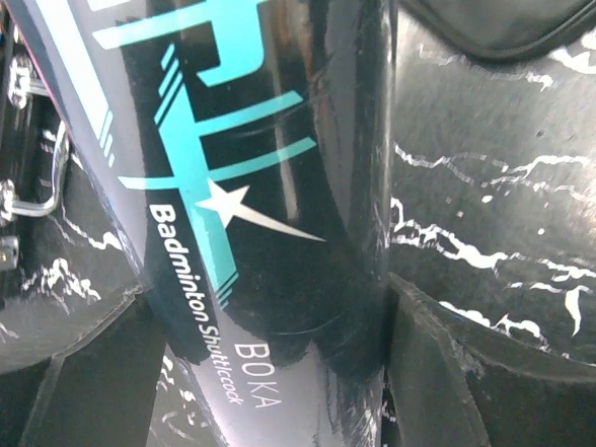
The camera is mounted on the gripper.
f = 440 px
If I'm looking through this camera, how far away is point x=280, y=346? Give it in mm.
Around 99 millimetres.
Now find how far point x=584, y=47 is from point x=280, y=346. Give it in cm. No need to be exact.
Around 21 centimetres.
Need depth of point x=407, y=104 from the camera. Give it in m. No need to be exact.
Around 0.24 metres.
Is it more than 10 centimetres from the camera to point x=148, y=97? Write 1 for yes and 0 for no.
0
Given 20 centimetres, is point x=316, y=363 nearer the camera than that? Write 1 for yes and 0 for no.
1
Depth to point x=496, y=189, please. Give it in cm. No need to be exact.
Around 23 centimetres.
